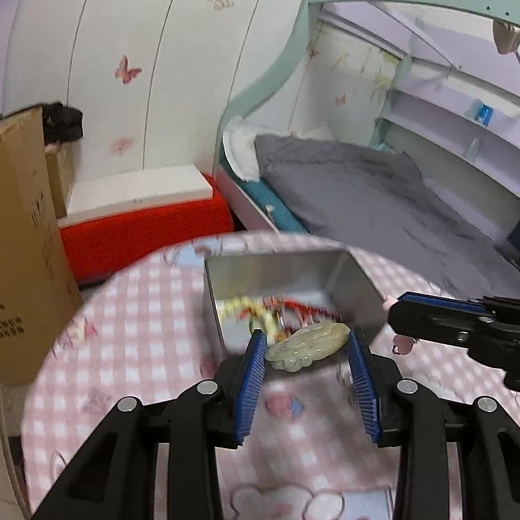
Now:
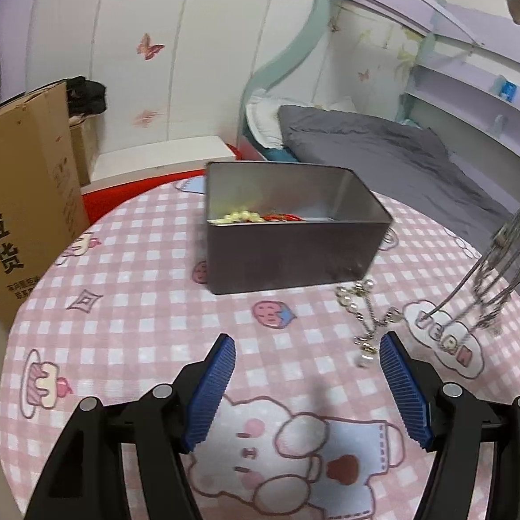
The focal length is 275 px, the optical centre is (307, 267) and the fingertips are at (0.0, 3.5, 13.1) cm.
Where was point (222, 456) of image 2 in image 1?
out of view
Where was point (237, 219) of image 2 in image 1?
[239, 309]
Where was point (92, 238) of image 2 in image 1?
[87, 324]
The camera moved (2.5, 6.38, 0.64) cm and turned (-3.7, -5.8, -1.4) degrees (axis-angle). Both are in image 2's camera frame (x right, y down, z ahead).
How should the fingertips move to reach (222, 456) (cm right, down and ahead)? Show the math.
Same point in image 1: out of view, so can't triangulate
Depth by eye ≈ 12.2 cm
Right of the camera ≈ -4.8 cm
Down from the camera ≈ 10.7 cm
Offset = (right, down, depth) − fingertips = (-4.8, 10.7, 12.2) − (0.0, 3.5, 13.1) = (-4.8, 7.2, -0.9) cm
Would closing now pinch that exact spot? no
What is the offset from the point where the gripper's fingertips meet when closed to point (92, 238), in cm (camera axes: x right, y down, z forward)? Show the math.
Same point in image 1: (87, 324)
Lens distortion: too large to triangulate
Depth by eye ≈ 20.6 cm
Right of the camera ≈ -21.1 cm
Down from the camera ≈ -2.8 cm
Offset = (right, down, depth) − fingertips = (-21.1, -2.8, 20.6) − (0.0, 3.5, 13.1) = (-21.1, -6.3, 7.5) cm
Would closing now pinch that exact spot? no
